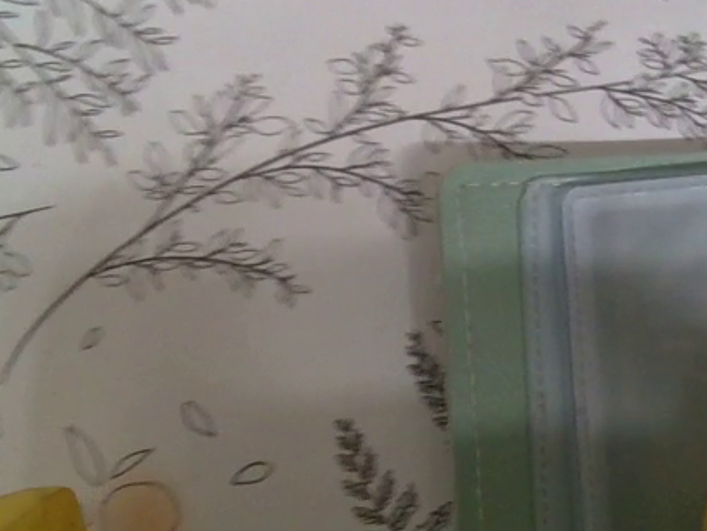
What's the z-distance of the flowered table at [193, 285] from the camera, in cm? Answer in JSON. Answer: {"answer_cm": 11.3}
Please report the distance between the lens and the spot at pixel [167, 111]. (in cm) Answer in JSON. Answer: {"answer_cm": 11.5}
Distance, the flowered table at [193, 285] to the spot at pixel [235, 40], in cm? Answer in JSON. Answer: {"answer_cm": 4.2}
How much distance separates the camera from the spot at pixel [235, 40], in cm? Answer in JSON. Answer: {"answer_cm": 11.5}
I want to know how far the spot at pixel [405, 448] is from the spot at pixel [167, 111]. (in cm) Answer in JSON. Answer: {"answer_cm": 6.8}
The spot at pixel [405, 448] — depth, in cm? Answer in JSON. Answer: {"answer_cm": 10.8}
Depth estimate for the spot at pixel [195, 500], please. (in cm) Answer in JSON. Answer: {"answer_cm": 11.1}
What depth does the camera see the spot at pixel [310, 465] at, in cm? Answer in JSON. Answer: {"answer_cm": 10.9}
